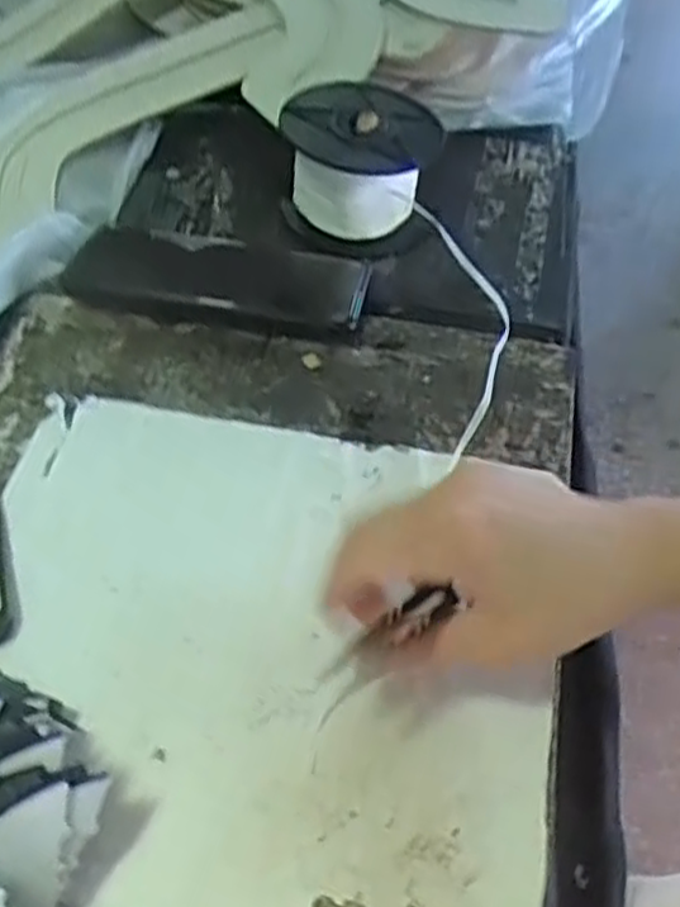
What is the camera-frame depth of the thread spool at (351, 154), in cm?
55.3
